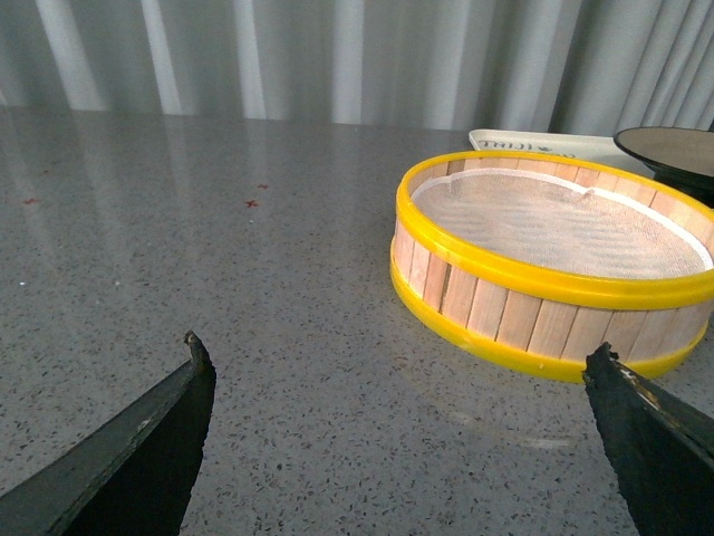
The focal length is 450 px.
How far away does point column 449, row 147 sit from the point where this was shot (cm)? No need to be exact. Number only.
66
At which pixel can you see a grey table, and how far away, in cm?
column 167, row 256, 35 centimetres
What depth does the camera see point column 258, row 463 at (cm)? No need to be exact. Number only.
20
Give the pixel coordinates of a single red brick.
no single red brick in view
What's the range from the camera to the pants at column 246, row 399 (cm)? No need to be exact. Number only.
no pants in view
